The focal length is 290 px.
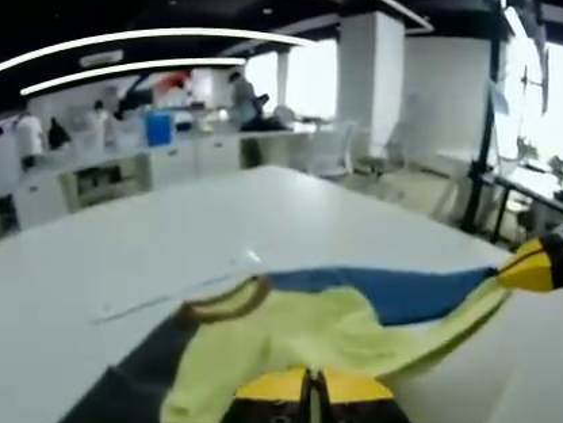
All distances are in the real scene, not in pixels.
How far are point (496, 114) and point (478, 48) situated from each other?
4.20m

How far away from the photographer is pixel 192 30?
13.852 feet

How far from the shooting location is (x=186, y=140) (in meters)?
2.33

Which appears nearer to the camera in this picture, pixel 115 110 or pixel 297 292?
pixel 297 292

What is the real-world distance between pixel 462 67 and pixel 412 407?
492.6cm

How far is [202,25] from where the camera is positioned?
452.3 cm

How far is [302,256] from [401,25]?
5028 millimetres

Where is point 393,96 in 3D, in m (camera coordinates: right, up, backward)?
(1.733, 1.899, -4.150)

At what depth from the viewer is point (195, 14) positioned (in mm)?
3941

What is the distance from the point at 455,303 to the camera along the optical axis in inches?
14.12

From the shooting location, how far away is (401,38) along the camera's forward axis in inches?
152.96

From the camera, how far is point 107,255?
0.51m

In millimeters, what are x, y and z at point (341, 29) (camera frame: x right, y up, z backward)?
(927, 3180, -4176)

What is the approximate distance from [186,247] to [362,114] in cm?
433.4

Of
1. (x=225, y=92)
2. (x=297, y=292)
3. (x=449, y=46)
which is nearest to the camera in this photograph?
(x=297, y=292)

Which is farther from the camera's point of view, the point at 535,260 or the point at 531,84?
the point at 531,84

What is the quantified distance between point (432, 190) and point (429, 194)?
0.798ft

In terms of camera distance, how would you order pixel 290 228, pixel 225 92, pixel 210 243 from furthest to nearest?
pixel 225 92 → pixel 290 228 → pixel 210 243

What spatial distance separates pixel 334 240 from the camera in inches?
22.09

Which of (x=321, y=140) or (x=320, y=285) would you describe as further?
(x=321, y=140)

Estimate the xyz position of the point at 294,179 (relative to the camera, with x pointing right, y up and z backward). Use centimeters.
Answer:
(4.3, 11.0, -99.4)

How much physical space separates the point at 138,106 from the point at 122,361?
601.4cm

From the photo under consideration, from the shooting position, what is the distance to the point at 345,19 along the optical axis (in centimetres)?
404.5
